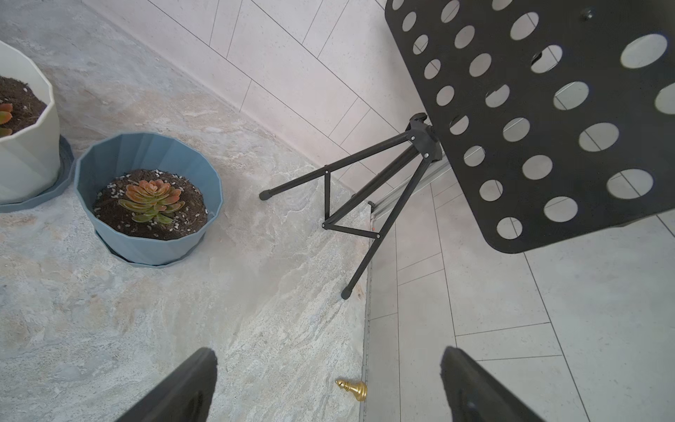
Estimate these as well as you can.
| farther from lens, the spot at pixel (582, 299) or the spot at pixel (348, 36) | spot at pixel (348, 36) |
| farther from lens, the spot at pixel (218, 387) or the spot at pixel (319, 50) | spot at pixel (319, 50) |
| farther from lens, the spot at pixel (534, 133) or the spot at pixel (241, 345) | spot at pixel (241, 345) |
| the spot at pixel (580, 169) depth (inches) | 8 |
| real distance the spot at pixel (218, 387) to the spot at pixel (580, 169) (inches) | 19 |
